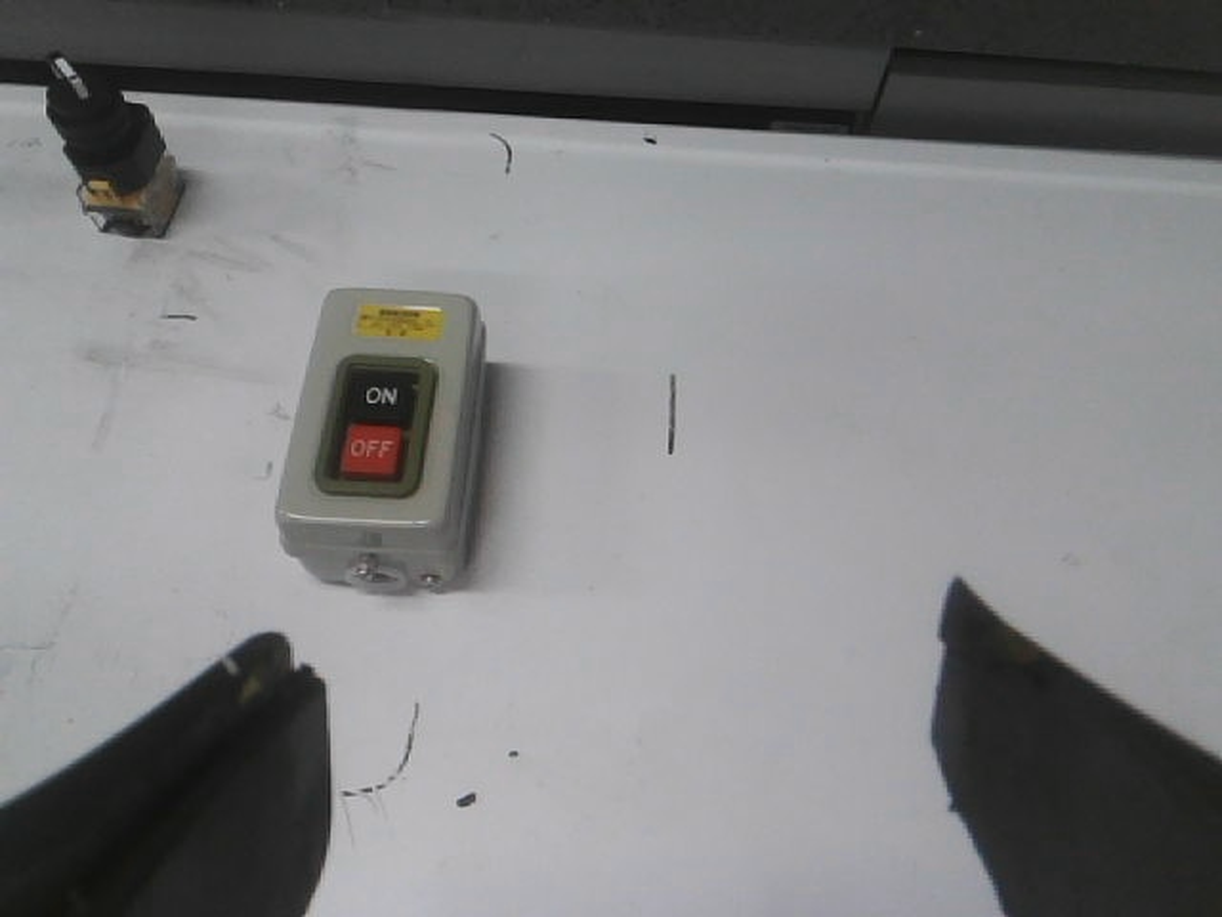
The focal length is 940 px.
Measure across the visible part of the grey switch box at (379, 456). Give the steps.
Real size ≈ 10.6 cm
Opposite edges: (364, 590), (399, 292)
Size in the image = √((399 − 364)² + (590 − 292)²) = 300 px
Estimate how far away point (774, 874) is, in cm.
29.5
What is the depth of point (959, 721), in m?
0.108
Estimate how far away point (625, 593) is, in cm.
34.0
